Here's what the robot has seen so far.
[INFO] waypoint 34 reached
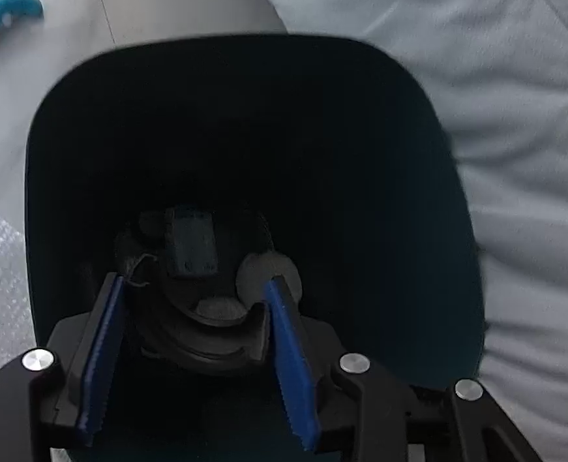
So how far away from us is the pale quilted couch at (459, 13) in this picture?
178 mm
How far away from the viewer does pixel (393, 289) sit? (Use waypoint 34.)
290 mm
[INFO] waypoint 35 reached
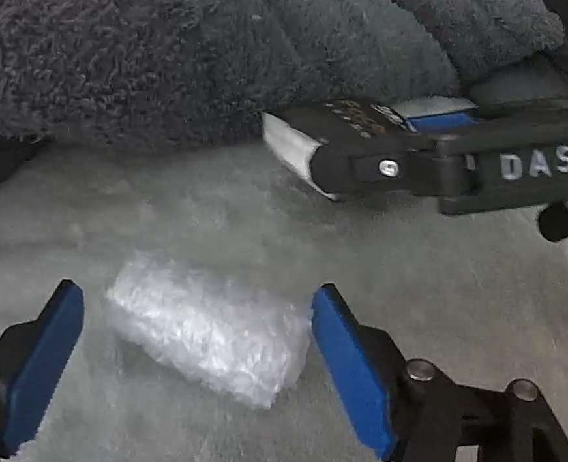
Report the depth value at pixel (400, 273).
170 mm
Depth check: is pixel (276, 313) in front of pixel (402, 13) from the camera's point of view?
yes
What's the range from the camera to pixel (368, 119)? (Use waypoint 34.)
249 mm
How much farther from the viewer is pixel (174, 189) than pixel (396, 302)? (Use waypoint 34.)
76 mm
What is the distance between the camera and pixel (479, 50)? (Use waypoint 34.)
178 mm
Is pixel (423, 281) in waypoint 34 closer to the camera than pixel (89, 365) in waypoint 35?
no
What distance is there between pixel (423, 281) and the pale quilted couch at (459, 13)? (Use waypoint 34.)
165 mm
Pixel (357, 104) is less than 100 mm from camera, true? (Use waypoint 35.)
no
